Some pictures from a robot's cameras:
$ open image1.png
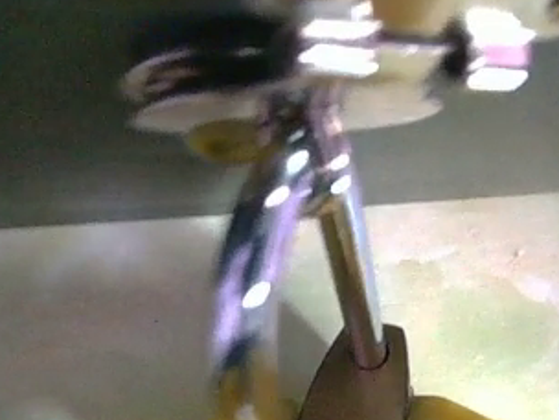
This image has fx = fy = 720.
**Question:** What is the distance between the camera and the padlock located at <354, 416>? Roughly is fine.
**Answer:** 85 millimetres.

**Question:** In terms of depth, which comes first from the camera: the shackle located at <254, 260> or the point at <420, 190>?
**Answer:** The shackle located at <254, 260>.

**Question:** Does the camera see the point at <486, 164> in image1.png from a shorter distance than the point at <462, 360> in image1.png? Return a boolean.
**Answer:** True

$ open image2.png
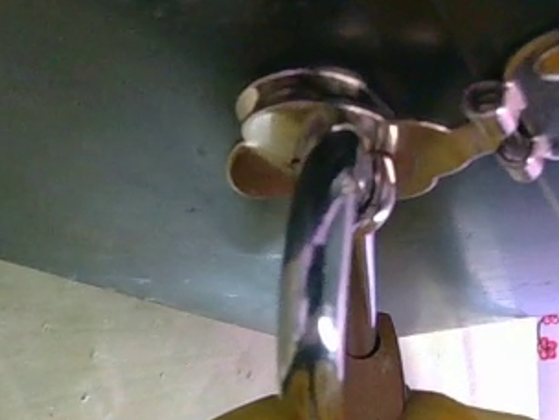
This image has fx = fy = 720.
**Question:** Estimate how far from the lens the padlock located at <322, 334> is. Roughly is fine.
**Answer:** 61 millimetres.

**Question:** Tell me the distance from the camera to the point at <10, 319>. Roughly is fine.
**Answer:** 141 millimetres.

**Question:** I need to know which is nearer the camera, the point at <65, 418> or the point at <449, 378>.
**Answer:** The point at <65, 418>.

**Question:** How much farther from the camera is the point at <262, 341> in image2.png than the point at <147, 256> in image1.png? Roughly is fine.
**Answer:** 114 millimetres.

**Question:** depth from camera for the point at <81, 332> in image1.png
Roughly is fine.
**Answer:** 98 millimetres.

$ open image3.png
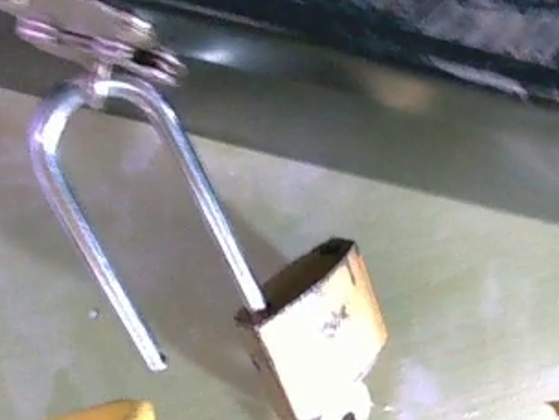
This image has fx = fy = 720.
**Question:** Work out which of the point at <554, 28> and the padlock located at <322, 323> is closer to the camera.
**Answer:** The point at <554, 28>.

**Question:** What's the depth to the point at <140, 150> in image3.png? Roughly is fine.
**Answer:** 171 millimetres.

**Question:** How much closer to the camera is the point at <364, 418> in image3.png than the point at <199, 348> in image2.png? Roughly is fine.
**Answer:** 28 millimetres.

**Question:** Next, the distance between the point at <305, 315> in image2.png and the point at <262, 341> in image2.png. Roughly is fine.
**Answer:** 160 millimetres.

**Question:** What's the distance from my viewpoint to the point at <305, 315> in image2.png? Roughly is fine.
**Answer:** 61 millimetres.

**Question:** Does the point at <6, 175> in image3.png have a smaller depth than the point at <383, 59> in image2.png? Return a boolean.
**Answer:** False

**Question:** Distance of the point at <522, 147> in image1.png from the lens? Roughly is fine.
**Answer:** 94 millimetres.

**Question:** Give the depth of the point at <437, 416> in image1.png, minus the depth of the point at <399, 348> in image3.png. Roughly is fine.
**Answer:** -81 millimetres.

